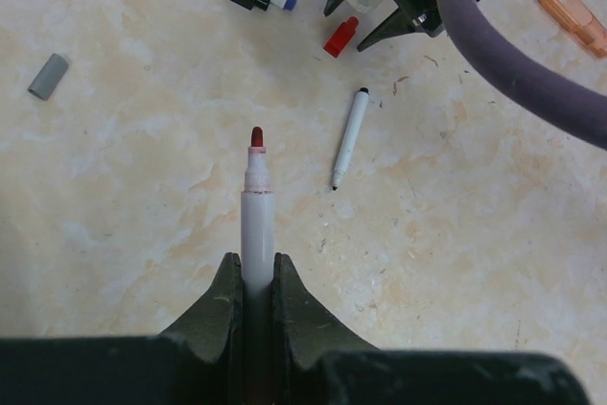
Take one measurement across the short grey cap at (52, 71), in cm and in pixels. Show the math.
True size ≈ 3.4 cm
Opposite edges: (35, 96), (63, 56)
Apparent size = sqrt((63 - 35)^2 + (96 - 56)^2) = 49 px
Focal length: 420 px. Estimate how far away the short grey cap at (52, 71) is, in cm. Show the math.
Depth = focal length * true size / apparent size = 420 * 3.4 / 49 = 29.1 cm
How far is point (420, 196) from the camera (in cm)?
32.1
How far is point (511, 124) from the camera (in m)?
0.349
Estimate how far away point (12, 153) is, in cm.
26.8
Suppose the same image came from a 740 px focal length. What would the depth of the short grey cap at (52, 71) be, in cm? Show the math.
Depth = focal length * true size / apparent size = 740 * 3.4 / 49 = 51.3 cm
